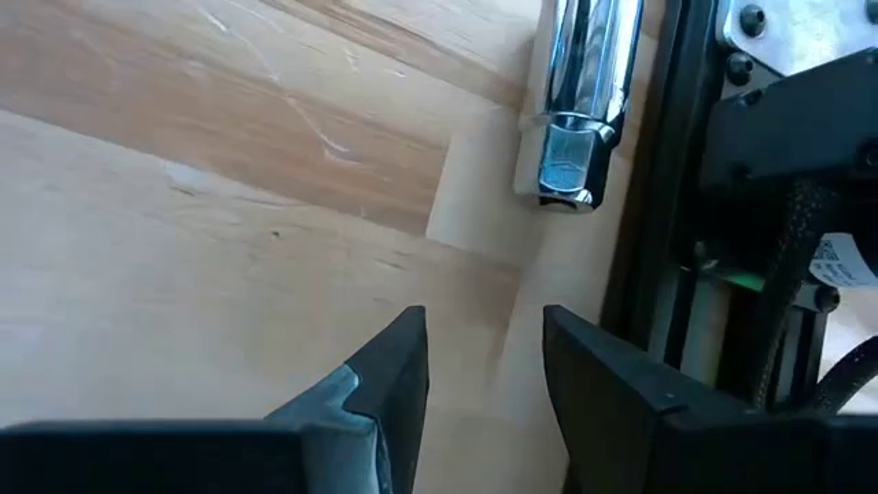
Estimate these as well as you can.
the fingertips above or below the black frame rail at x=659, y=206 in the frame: below
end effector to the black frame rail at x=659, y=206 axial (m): 0.031
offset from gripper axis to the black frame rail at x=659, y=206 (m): 0.051 right, 0.021 up
